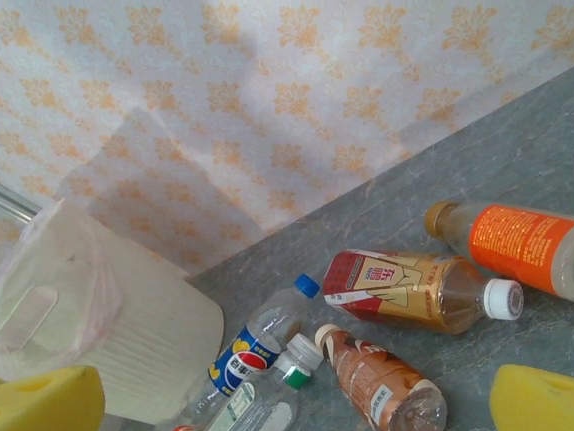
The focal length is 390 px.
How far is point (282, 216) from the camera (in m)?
0.689
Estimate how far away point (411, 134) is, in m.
0.532
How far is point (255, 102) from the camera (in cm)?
53.3
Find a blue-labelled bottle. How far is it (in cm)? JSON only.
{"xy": [274, 324], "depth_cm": 47.2}
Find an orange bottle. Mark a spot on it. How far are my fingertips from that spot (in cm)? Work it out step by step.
Where the fingertips would meet: at (296, 383), depth ~ 9.3 cm
Orange bottle: at (401, 404), depth ~ 27.8 cm
Ahead = object depth - fingertip depth = 27.8 - 9.3 = 18.5 cm
Right of the fingertips ~ 7.6 cm
Down from the fingertips ~ 8.5 cm
Distance = sqrt(ahead**2 + right**2 + down**2) = sqrt(18.5**2 + 7.6**2 + 8.5**2) = 21.7 cm
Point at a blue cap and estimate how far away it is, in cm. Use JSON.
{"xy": [305, 284], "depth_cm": 47.7}
